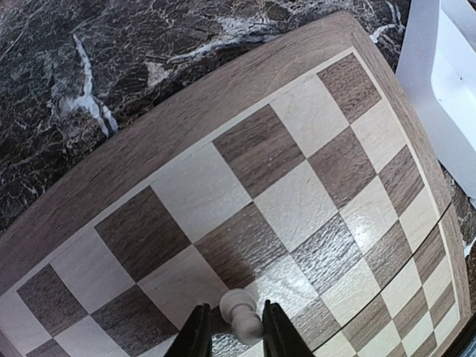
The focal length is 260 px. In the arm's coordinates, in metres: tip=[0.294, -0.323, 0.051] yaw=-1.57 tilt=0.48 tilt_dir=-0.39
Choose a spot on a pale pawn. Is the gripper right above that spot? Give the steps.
Pale pawn: at (239, 316)
Going straight down, the gripper lands at: (237, 314)
Error right in the image ≈ -0.001 m
Error up in the image ≈ 0.003 m
Image right, in the arm's axes = (cos(yaw), sin(yaw)) = (cos(-1.57), sin(-1.57)) = (0.001, -1.000)
Image up, in the arm's axes = (-sin(yaw), cos(yaw)) = (1.000, 0.001)
Move = error right × image right + error up × image up = -0.001 × (0.001, -1.000) + 0.003 × (1.000, 0.001) = (0.003, 0.001) m
Goal = tip + move = (0.294, -0.323) + (0.003, 0.001) = (0.297, -0.322) m
Length of the move = √(0.003² + 0.001²) = 0.003 m
Lined up (within 0.02 m)? 0.003 < 0.02, so yes
